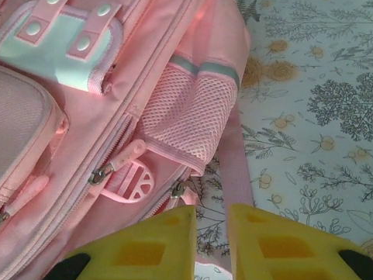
Input: Estimate the left/right move needed to align the gripper with the pink strap at (236, 165).
Output: Right by 27 mm
Input: How far must I push the gripper forward so the fingertips line up with the pink strap at (236, 165)?
Output: 163 mm
